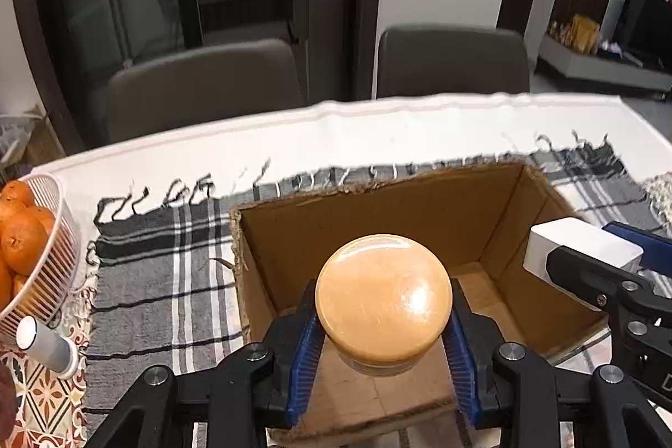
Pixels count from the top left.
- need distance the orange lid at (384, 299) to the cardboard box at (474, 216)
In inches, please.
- About 8.4 inches
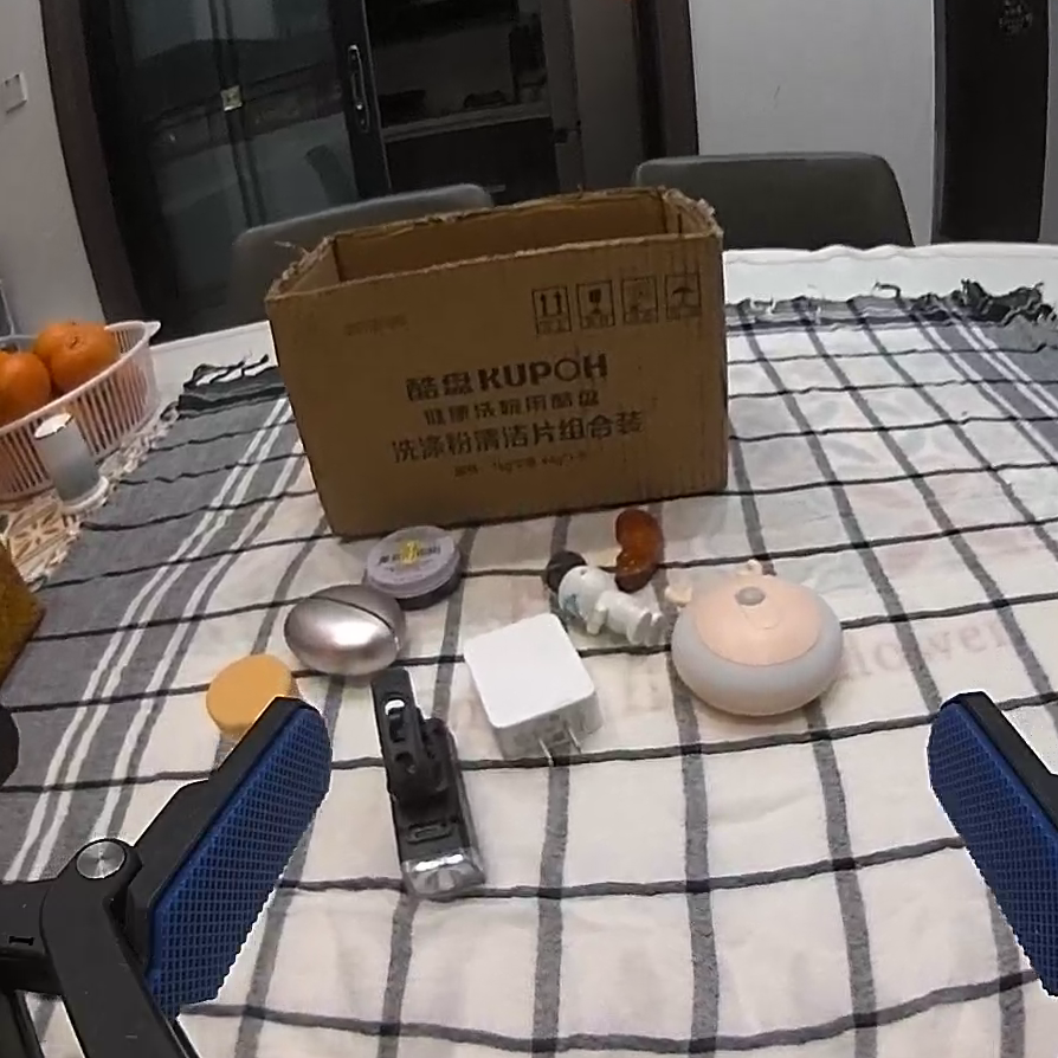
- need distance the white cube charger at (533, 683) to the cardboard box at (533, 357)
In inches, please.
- About 6.2 inches
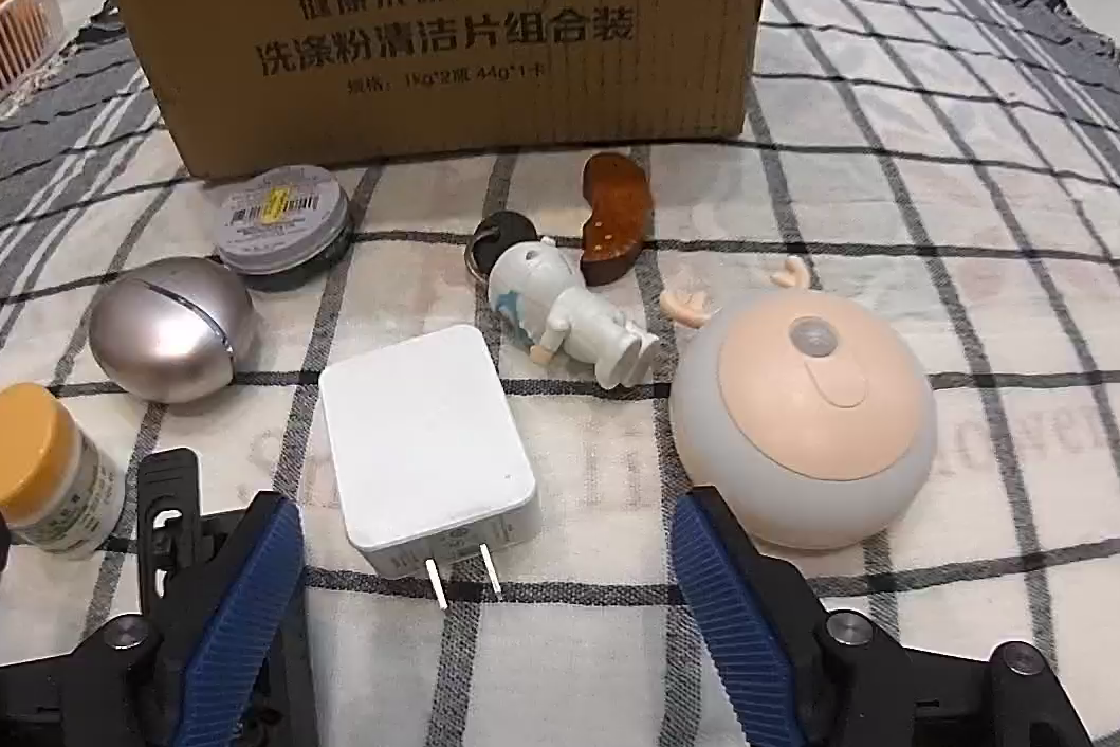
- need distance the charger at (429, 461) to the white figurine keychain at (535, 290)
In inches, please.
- About 2.2 inches
